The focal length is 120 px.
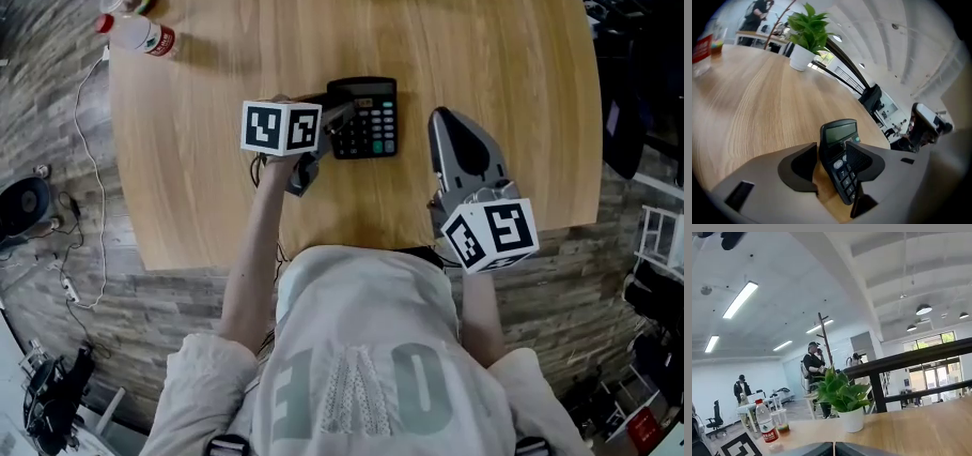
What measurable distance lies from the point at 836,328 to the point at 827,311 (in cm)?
97.2

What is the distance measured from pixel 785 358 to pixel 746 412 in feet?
14.481

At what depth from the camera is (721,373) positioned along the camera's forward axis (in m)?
4.443

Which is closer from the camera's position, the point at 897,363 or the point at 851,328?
the point at 897,363

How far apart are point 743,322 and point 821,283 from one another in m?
3.155

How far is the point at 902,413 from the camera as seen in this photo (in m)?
0.463

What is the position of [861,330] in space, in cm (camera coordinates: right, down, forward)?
(134.3, -64.5, 579.1)

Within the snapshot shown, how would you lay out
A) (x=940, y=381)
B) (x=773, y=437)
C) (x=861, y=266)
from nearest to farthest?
(x=773, y=437) < (x=861, y=266) < (x=940, y=381)

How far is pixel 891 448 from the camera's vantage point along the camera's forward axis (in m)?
0.251

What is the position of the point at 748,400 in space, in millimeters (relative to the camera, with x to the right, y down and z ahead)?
(-2684, 1653, 3286)

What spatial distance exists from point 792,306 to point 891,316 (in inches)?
193.98

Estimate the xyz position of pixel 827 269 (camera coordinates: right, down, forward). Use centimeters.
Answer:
(-4.7, -85.8, 143.8)

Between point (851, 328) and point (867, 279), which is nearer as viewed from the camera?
point (867, 279)

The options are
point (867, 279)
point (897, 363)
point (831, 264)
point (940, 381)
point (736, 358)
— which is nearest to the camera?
point (897, 363)

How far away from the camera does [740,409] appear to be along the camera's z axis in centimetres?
280.3

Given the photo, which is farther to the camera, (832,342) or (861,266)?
(832,342)

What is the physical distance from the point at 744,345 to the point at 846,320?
4.989m

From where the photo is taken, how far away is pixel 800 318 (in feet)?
18.589

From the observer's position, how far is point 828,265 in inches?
54.47

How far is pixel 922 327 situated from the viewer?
6.273 meters

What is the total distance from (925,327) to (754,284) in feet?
24.931

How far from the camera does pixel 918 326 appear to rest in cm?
635.3

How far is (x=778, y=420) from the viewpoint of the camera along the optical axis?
1.801 feet
